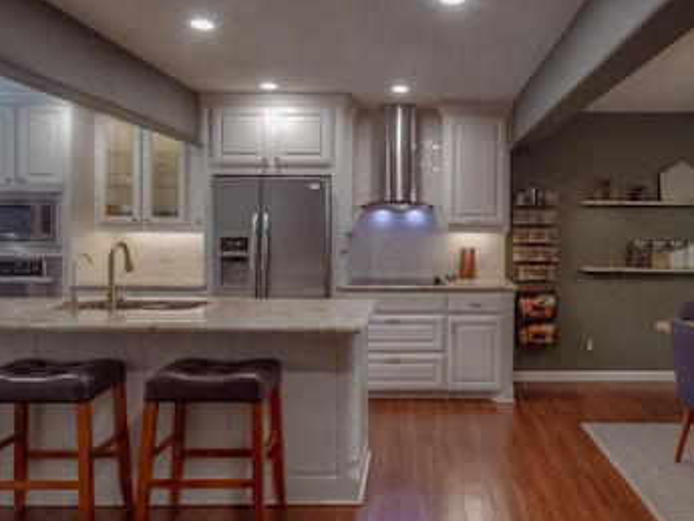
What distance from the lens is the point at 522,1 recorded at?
8.19 ft

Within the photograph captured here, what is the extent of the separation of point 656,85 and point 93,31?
3.68 meters

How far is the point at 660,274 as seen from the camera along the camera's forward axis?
4989 millimetres

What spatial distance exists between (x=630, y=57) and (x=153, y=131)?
3.64m

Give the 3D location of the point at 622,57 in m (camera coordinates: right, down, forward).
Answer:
(1.11, -0.82, 2.17)

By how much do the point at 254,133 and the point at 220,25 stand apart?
5.64 feet

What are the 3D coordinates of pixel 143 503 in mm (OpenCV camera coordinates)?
(-838, 1019, 2633)

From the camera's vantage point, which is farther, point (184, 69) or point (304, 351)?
point (184, 69)

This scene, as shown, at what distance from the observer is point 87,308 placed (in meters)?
3.31

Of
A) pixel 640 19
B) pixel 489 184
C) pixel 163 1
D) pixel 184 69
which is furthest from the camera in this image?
pixel 489 184

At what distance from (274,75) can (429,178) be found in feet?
5.36

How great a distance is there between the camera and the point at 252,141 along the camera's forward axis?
4776mm

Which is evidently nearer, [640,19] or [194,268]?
[640,19]

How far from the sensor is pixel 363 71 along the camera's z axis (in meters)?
3.88

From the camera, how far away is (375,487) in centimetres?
314

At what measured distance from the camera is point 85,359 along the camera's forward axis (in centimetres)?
302

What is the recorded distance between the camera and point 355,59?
359 centimetres

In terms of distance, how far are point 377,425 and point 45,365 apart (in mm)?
2134

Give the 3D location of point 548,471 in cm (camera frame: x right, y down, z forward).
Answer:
(116, 120, 326)

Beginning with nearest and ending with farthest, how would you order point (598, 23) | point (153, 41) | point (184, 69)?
point (598, 23) → point (153, 41) → point (184, 69)

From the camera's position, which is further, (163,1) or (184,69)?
(184,69)

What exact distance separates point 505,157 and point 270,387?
3.04 meters

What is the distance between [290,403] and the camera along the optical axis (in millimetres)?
2969
